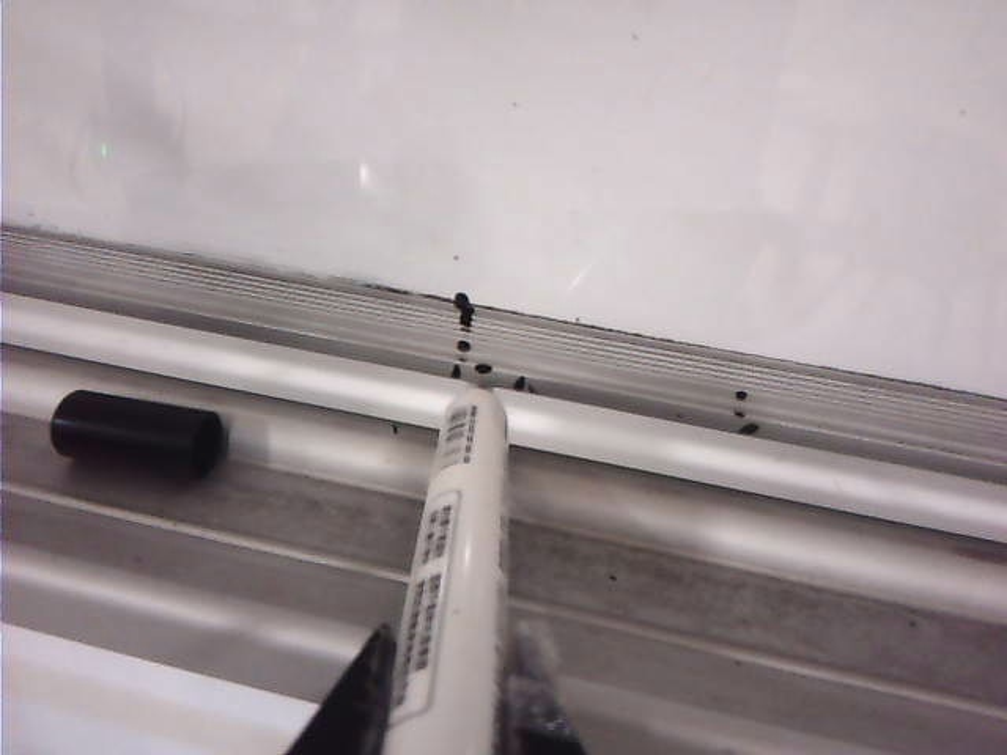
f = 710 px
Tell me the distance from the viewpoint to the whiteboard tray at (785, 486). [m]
About 0.161 m.
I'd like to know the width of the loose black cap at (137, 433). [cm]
1.5 cm, roughly.
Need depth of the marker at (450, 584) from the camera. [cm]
Somewhere near 10.4 cm.
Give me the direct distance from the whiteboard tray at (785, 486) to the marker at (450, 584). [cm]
About 9.1 cm apart.
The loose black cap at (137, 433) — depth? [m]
Depth: 0.155 m.
